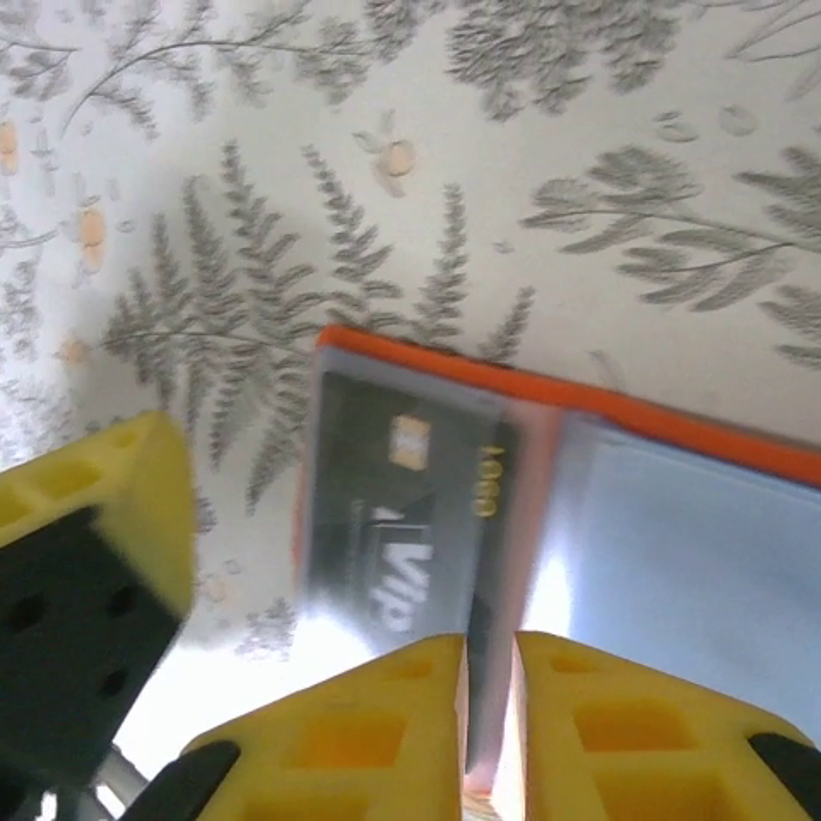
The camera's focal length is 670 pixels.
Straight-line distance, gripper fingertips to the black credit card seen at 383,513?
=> 0.068 m
